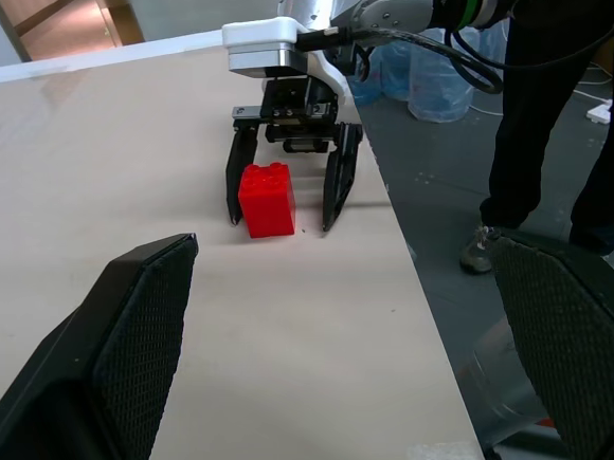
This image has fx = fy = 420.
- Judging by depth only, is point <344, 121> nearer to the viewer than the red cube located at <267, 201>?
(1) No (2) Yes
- 1
